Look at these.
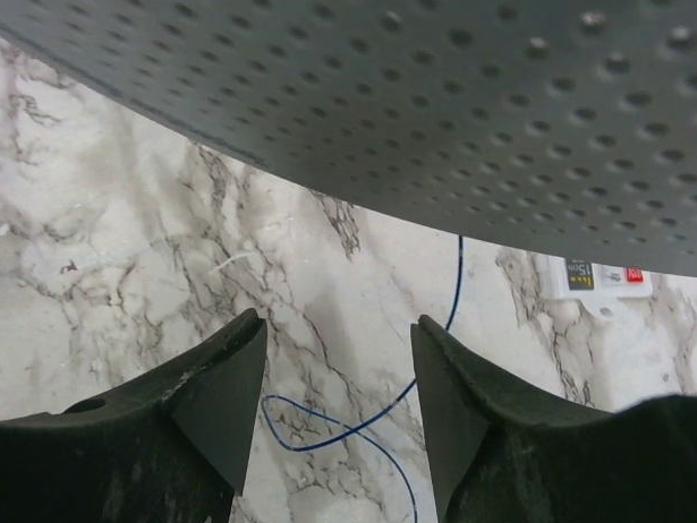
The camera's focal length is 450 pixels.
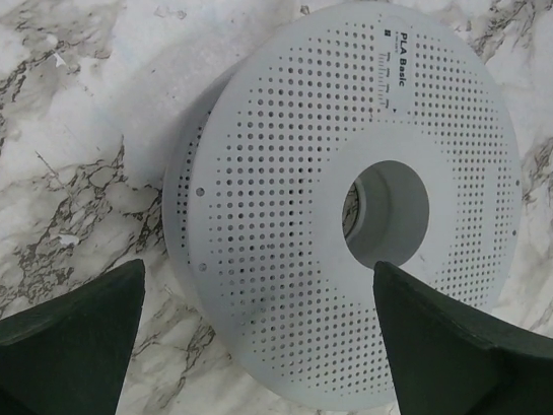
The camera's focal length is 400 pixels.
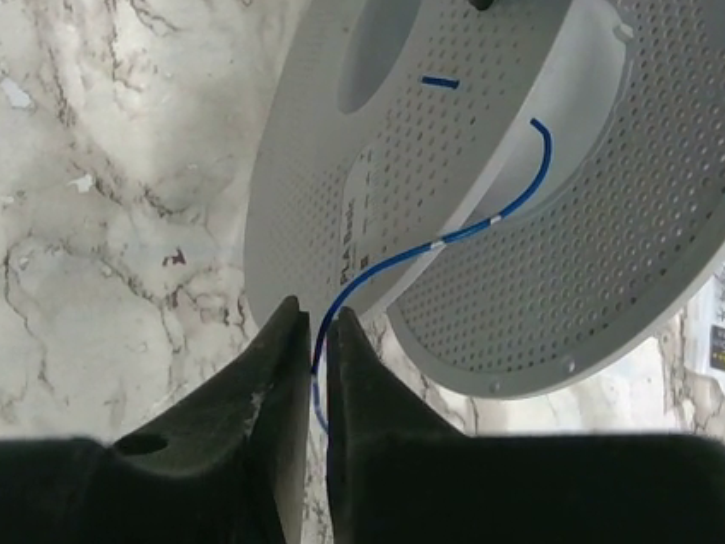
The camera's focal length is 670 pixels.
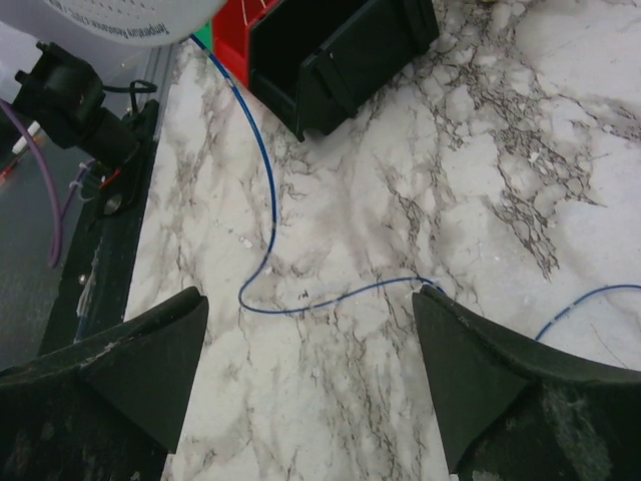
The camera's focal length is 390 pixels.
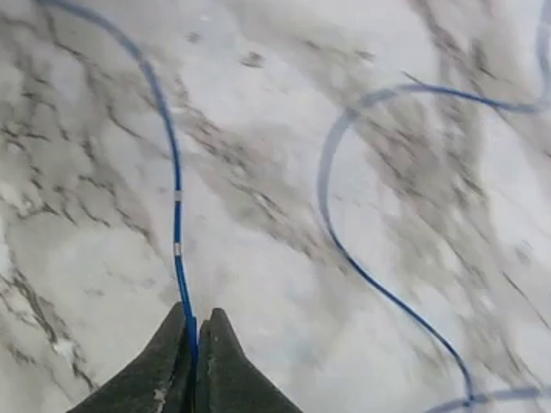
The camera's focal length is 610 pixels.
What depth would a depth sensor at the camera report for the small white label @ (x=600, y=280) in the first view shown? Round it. Approximately 30 cm.
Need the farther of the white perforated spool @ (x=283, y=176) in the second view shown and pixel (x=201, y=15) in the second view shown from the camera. Pixel (x=201, y=15) in the second view shown.
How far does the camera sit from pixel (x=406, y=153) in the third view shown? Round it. Approximately 15 cm.
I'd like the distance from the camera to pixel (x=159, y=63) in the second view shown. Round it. Approximately 21 cm.
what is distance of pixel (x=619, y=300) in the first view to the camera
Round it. Approximately 30 cm.
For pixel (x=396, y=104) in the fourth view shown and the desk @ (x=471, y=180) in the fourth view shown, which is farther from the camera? Pixel (x=396, y=104) in the fourth view shown.
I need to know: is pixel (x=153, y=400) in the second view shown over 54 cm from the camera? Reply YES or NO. NO.
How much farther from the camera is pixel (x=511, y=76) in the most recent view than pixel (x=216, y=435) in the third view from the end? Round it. 18 cm.
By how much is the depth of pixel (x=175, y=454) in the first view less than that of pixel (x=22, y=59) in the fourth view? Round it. 33 cm.
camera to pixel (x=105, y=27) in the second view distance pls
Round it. Approximately 20 cm.
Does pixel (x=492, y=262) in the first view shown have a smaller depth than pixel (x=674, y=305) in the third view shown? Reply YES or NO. NO.
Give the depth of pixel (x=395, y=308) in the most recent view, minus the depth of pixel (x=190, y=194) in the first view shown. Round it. -5 cm.
